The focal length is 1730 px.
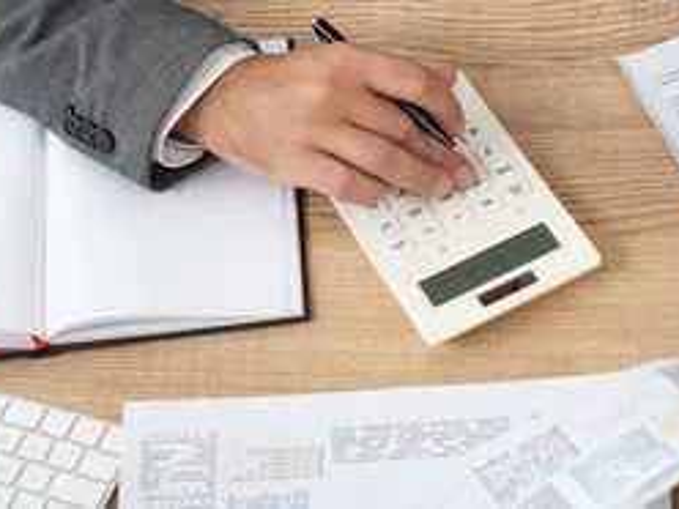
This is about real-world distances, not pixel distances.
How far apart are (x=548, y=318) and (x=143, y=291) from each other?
0.25 meters

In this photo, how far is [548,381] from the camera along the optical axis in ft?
3.36

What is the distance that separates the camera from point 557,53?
3.85 ft

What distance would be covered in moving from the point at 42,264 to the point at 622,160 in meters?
0.38

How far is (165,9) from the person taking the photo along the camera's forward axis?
3.86 feet

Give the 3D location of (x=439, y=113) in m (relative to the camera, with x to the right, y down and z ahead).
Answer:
(0.06, -0.09, 1.10)

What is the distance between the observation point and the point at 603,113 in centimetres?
114

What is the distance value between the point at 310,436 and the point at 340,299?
0.33 feet

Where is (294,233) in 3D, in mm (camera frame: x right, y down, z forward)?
(-29, -13, 1112)

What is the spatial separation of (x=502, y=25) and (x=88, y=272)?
13.2 inches

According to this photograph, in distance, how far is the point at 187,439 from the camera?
1.04 m

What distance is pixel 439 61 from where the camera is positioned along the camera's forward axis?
1.19 m

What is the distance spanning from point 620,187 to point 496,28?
0.16 m

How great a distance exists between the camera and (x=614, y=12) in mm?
1192

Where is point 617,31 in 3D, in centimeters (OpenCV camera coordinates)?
(19, -15, 118)

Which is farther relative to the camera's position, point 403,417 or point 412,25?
point 412,25

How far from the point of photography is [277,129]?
112 cm

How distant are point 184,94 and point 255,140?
6cm

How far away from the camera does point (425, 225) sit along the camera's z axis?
1.09m
